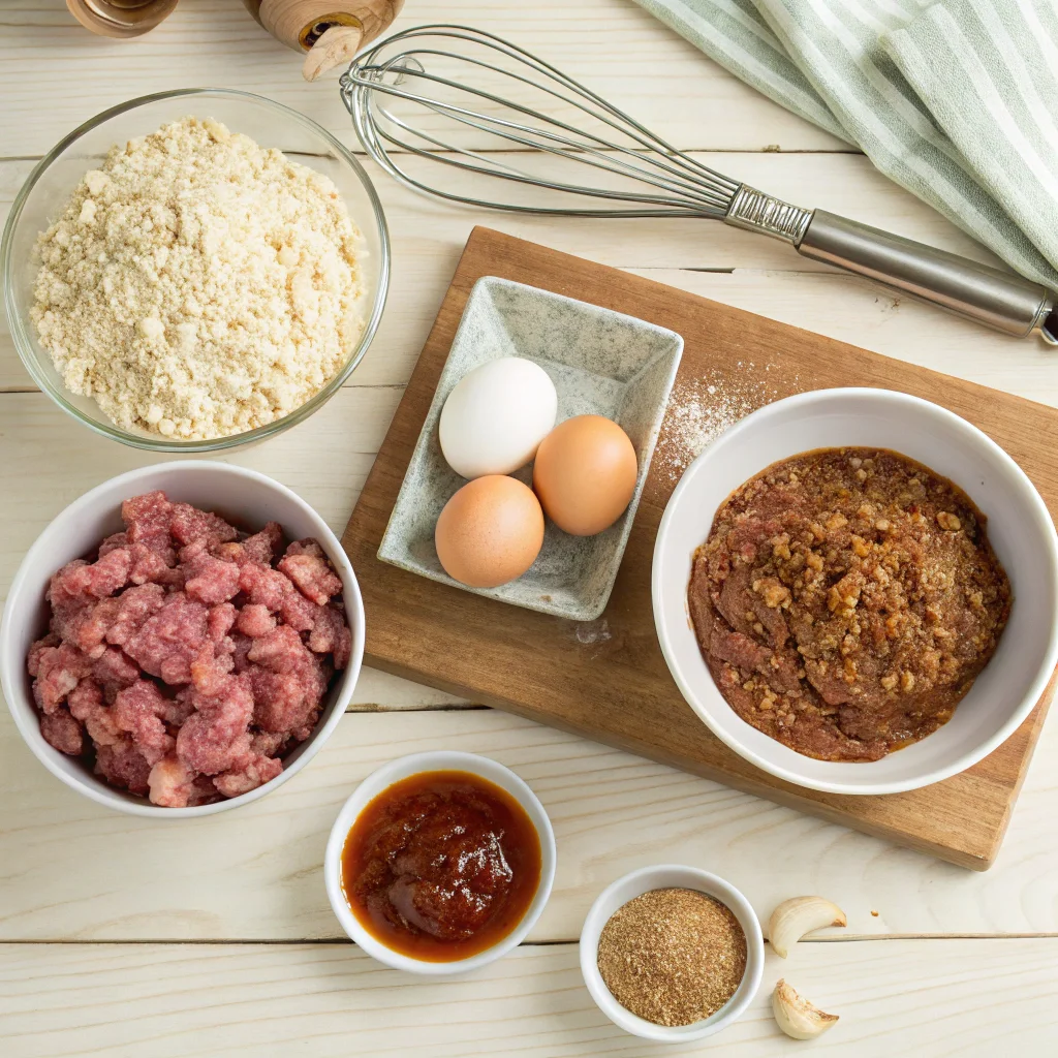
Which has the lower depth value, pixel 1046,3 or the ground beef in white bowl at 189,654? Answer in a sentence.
Between pixel 1046,3 and the ground beef in white bowl at 189,654, the one that comes first in depth is the ground beef in white bowl at 189,654.
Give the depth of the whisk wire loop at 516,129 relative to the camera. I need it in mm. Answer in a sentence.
Seen from the camera, the whisk wire loop at 516,129 lies at a depth of 747 mm.
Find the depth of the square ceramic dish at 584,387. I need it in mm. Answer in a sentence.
From the viewpoint of this photo, the square ceramic dish at 584,387 is 726 mm away.
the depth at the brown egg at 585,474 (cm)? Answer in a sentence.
The brown egg at 585,474 is at a depth of 66.1 cm.
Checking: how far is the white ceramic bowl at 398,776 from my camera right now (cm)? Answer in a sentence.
From the viewpoint of this photo, the white ceramic bowl at 398,776 is 69.2 cm away.
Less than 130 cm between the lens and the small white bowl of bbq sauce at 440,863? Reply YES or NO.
YES
